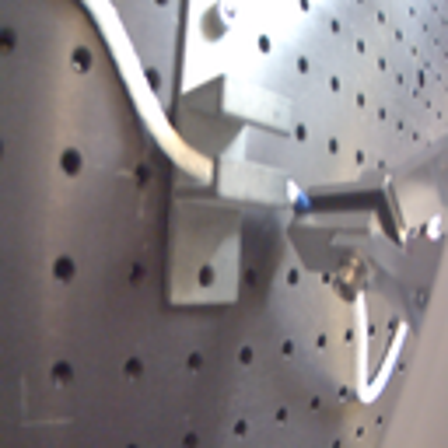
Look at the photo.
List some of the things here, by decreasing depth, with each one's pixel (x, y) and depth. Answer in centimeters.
white cable: [365, 390]; 19.7 cm
gray metal bracket: [204, 232]; 12.9 cm
white cable: [103, 15]; 10.3 cm

